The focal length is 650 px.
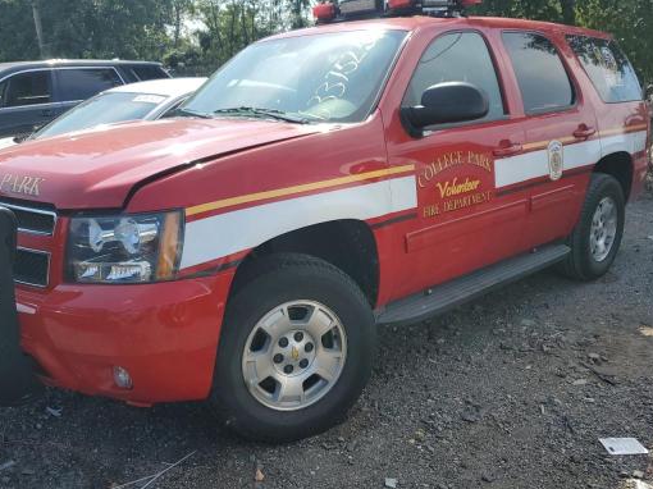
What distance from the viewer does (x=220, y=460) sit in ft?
9.33

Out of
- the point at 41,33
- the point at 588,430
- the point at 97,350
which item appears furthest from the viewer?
the point at 41,33

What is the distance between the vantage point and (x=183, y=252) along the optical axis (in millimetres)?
2407

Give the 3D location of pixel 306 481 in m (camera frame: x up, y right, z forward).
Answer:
(-0.97, -0.08, 2.71)

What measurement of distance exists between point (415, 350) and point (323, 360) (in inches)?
45.6

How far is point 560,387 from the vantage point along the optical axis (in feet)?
11.5

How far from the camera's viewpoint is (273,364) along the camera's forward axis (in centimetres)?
281

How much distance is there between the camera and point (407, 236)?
10.7 feet

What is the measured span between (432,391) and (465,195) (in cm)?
105

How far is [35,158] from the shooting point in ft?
9.12

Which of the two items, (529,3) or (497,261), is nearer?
(497,261)

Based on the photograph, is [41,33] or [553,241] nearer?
[553,241]

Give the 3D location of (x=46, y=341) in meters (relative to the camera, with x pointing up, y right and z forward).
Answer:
(-0.37, -1.06, 2.44)

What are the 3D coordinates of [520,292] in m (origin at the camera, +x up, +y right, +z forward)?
(-0.35, 1.43, 4.91)

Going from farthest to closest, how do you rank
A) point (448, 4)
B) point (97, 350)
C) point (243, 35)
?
point (243, 35) → point (448, 4) → point (97, 350)

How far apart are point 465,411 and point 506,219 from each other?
1.22 m

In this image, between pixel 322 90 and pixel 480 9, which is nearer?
pixel 322 90

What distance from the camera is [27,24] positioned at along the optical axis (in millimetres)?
23729

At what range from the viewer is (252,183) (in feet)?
8.54

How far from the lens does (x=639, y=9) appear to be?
8603 mm

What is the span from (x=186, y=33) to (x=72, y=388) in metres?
47.0

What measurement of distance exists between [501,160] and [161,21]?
24365mm

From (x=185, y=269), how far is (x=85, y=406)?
1.34 m
